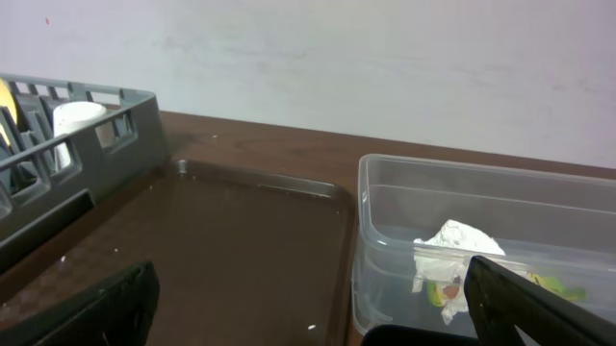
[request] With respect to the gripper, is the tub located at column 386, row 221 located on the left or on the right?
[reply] right
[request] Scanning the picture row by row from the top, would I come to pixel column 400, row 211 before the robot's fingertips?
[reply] yes
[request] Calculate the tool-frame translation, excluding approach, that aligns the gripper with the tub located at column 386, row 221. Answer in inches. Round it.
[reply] right: 3 inches, then down: 5 inches
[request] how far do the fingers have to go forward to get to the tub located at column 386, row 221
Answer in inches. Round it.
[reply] about 9 inches
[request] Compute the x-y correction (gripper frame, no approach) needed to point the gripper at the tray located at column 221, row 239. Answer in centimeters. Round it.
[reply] left: 9 centimeters, then down: 14 centimeters
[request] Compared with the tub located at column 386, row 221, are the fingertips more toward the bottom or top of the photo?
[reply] bottom
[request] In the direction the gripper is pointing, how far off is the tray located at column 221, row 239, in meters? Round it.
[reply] about 0.21 meters
